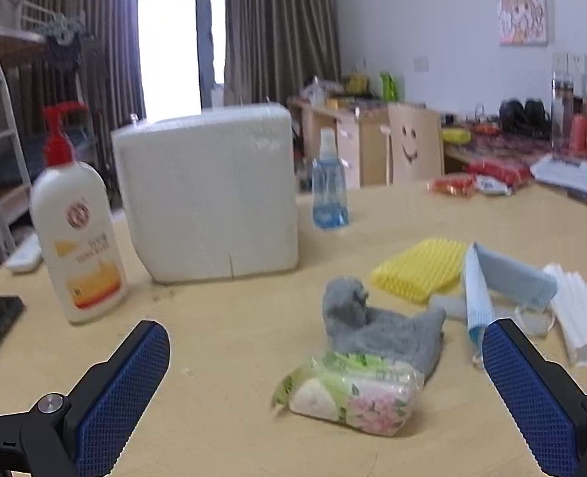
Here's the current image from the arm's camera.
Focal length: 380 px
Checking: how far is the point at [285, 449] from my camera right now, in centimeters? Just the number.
19.4
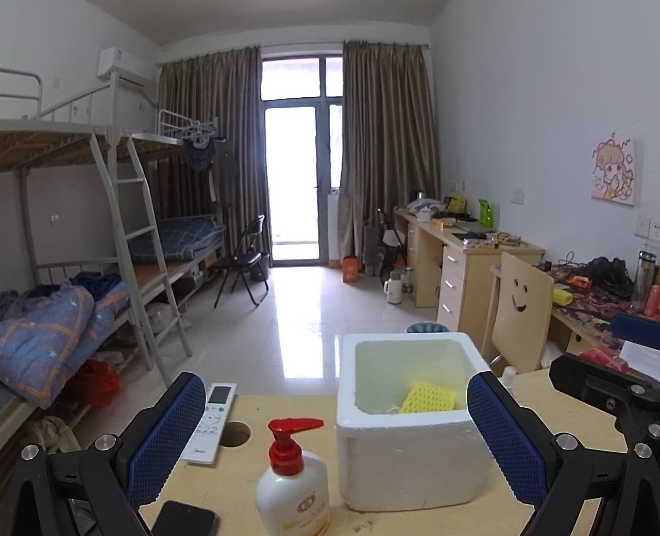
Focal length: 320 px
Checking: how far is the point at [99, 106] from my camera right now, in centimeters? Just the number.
211.3
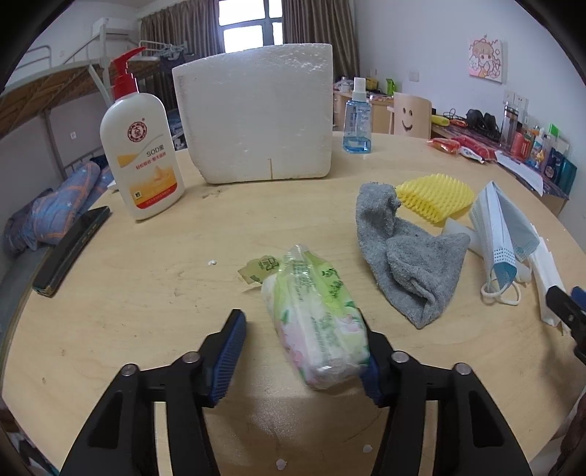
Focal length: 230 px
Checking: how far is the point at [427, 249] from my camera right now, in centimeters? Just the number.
13.4
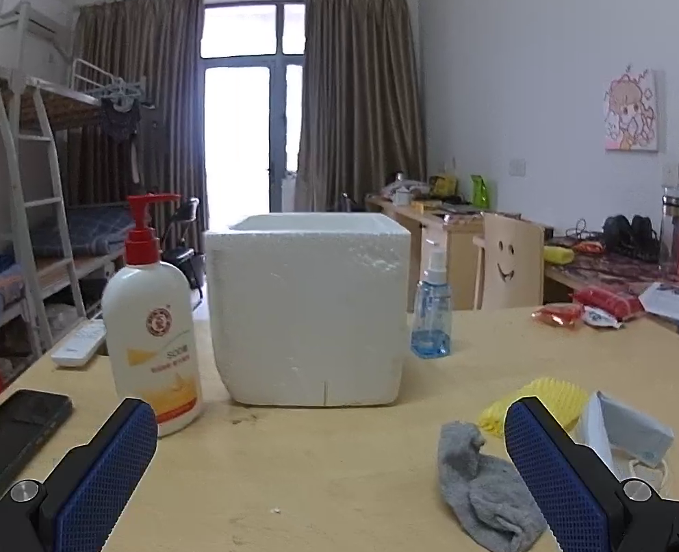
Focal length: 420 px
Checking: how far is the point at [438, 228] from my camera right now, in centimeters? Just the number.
183.2
